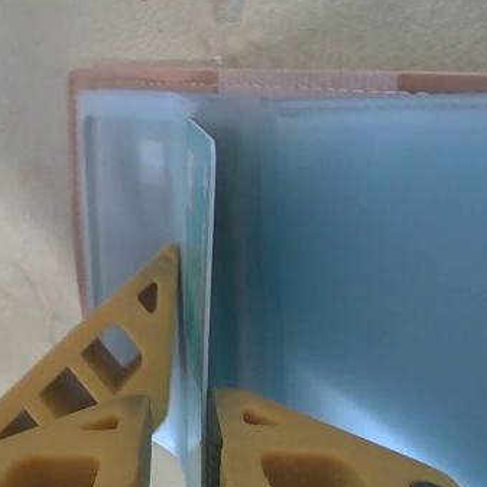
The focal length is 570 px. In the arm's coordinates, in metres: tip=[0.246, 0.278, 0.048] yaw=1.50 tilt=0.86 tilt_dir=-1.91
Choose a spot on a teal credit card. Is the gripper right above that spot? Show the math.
Teal credit card: pixel (197, 247)
Spot straight below the gripper: (300, 354)
Offset right in the image ≈ -0.021 m
Offset up in the image ≈ 0.019 m
Image right, in the arm's axes = (cos(yaw), sin(yaw)) = (cos(1.50), sin(1.50)) = (0.071, 0.997)
Image up, in the arm's axes = (-sin(yaw), cos(yaw)) = (-0.997, 0.071)
Move = offset right × image right + offset up × image up = -0.021 × (0.071, 0.997) + 0.019 × (-0.997, 0.071) = (-0.020, -0.020) m
Goal = tip + move = (0.246, 0.278) + (-0.020, -0.020) = (0.226, 0.258) m
Distance to move = √((-0.020)² + (-0.020)²) = 0.028 m
Lined up (within 0.02 m)? 0.028 ≥ 0.02, so no
